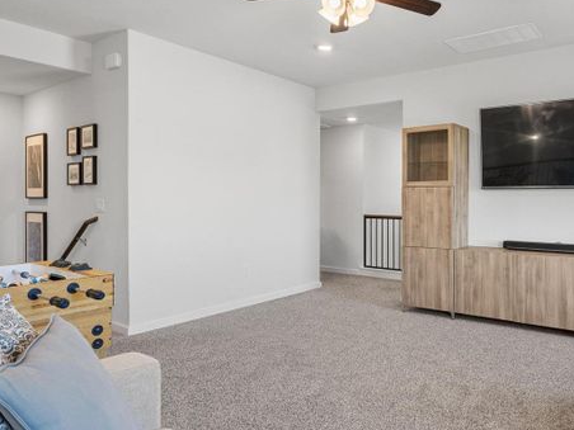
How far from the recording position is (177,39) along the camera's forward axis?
14.3 ft

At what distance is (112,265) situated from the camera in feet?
14.4

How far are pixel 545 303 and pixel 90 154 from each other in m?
4.30

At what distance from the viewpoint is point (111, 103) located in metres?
4.42

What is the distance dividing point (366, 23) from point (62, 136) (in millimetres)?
3286

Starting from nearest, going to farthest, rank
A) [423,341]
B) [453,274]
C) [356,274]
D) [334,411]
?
[334,411] < [423,341] < [453,274] < [356,274]

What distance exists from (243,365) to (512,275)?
2.38m

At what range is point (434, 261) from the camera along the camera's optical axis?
4.37m

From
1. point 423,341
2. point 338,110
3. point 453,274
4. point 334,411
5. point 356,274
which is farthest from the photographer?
point 356,274

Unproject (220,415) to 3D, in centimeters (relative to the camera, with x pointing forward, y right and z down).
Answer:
(258, -32, 105)

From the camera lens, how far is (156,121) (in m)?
4.38

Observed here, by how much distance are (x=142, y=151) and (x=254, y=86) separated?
1507 mm

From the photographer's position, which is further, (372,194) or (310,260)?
(372,194)

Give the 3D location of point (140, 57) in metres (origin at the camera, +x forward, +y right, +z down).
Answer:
(4.27, -1.20, -1.37)

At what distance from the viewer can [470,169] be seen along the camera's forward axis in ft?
14.7

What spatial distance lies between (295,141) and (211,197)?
139 centimetres

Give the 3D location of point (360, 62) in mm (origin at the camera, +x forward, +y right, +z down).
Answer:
(4701, 791, -1596)

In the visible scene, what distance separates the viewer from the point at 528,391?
2.52 metres

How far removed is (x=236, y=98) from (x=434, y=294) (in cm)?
289

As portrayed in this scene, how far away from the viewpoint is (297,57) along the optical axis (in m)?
4.64

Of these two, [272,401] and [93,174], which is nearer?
[272,401]

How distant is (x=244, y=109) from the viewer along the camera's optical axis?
16.7 feet

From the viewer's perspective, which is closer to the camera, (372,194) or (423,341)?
(423,341)
